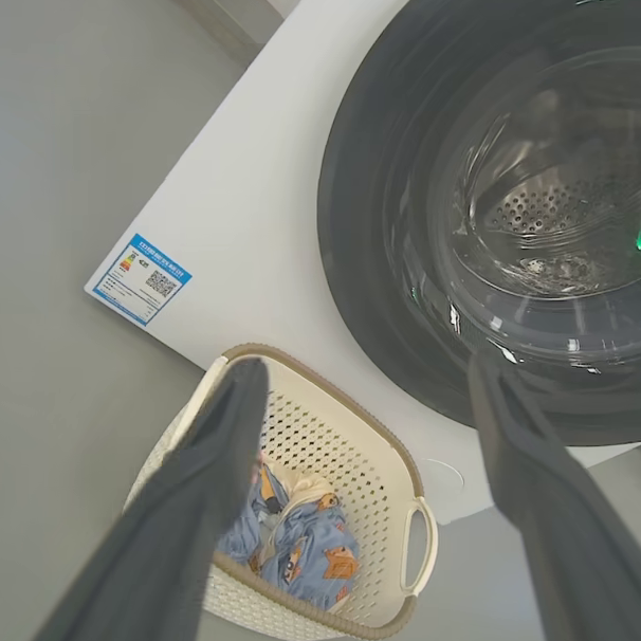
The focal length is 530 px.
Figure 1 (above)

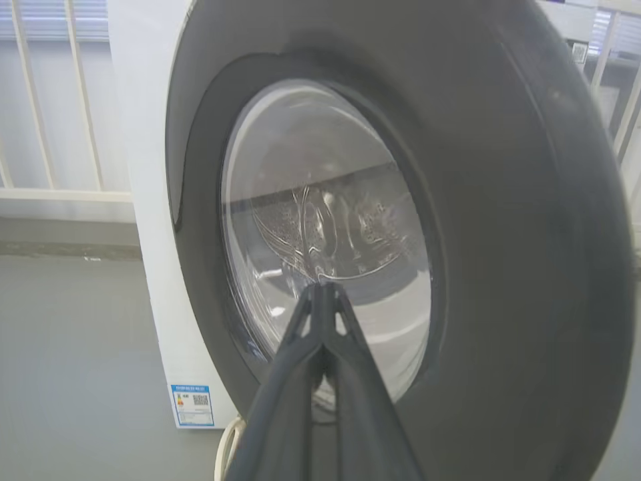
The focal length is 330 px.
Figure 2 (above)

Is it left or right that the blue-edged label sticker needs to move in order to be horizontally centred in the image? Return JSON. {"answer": "right"}
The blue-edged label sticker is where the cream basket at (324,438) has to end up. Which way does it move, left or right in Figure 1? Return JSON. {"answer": "left"}
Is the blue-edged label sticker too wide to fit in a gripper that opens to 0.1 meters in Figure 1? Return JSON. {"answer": false}
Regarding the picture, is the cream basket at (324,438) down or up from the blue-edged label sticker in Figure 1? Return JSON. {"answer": "down"}
